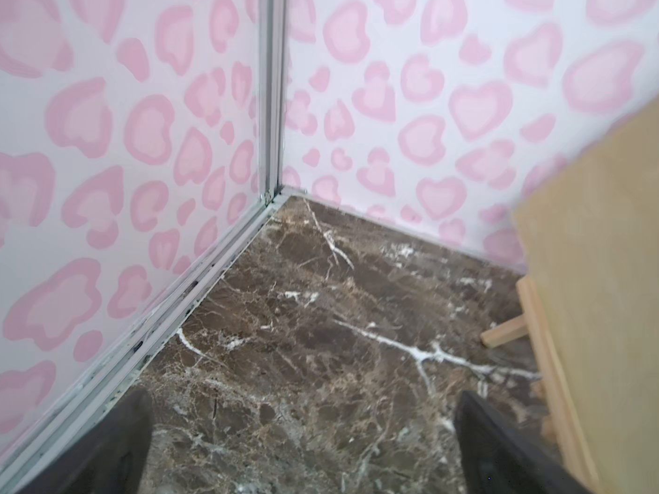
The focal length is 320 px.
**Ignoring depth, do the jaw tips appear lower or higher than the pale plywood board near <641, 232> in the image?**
The jaw tips are lower in the image.

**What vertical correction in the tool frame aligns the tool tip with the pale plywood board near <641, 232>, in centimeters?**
It's 3.1 centimeters down.

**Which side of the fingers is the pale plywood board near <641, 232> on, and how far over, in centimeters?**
Approximately 27.9 centimeters right.

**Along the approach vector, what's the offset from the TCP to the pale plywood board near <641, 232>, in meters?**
Roughly 0.167 meters.

